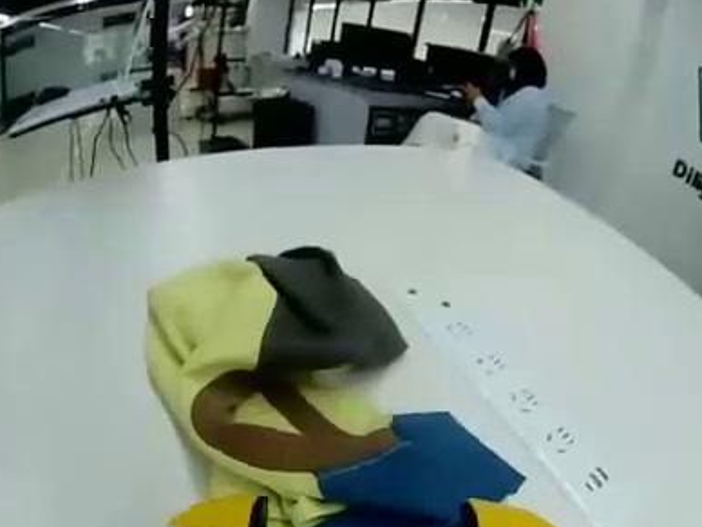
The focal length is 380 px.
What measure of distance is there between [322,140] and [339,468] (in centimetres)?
250.7

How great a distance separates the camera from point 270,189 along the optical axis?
536 mm

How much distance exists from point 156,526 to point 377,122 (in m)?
2.20

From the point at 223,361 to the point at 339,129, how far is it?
2.30 m

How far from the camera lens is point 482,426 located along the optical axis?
0.774ft

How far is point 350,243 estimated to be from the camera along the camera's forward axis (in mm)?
425

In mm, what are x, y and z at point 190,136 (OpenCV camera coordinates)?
(-1518, -1268, 3344)

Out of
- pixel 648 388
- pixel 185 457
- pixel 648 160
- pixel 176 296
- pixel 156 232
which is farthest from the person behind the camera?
pixel 648 160

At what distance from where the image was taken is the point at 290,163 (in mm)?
640

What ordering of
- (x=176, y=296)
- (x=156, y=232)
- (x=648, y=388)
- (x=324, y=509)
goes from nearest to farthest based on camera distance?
(x=324, y=509), (x=176, y=296), (x=648, y=388), (x=156, y=232)

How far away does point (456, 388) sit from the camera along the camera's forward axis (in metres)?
0.26

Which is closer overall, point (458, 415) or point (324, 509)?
point (324, 509)

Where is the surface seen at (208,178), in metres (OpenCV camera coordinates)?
(-0.216, -0.136, 0.554)

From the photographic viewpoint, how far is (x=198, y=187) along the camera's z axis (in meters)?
0.52

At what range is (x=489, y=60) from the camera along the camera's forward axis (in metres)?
2.75

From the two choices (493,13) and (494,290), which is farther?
(493,13)

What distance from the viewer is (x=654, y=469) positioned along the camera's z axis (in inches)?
8.07

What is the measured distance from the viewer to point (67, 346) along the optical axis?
0.797 feet

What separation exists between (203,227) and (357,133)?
6.264ft

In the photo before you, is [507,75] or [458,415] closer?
[458,415]

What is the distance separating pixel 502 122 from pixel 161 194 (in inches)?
69.82

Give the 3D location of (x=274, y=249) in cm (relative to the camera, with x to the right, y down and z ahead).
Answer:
(-8.0, -1.6, 39.6)

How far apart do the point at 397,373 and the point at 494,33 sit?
12.632ft
